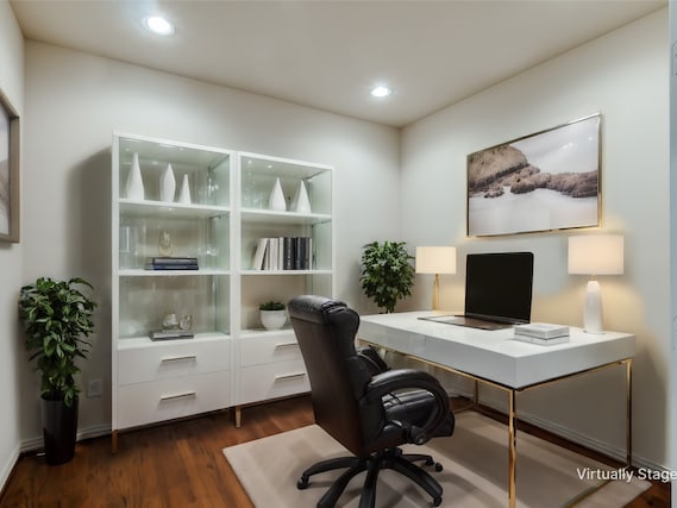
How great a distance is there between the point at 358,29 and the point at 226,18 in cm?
80

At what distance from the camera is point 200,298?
3.05 m

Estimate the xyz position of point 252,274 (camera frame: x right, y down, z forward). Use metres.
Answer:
(-0.68, 0.16, 3.03)

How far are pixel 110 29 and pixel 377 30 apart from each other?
166 cm

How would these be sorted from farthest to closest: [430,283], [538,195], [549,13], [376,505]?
[430,283], [538,195], [549,13], [376,505]

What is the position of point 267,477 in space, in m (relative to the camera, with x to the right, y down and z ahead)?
(-0.39, 1.23, 2.12)

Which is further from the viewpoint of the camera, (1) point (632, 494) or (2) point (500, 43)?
(2) point (500, 43)

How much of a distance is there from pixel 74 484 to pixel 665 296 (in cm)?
339

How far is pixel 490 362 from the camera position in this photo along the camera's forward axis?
182 centimetres

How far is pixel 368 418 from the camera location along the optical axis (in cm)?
168

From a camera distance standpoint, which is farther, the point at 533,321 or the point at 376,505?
the point at 533,321

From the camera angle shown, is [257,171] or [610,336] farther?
[257,171]

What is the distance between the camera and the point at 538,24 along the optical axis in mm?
2371

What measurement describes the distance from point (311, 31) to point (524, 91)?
65.8 inches

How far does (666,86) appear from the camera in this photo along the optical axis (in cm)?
219

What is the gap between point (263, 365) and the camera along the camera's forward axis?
2.93 m

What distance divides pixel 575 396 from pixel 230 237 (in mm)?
2629

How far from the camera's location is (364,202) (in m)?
3.91

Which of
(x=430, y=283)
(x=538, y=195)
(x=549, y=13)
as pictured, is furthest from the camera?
(x=430, y=283)

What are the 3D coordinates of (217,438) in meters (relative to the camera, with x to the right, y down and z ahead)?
(-0.83, 1.26, 2.62)

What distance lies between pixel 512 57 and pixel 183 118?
247 cm

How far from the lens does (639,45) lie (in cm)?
231

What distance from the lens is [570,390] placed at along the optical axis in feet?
8.66
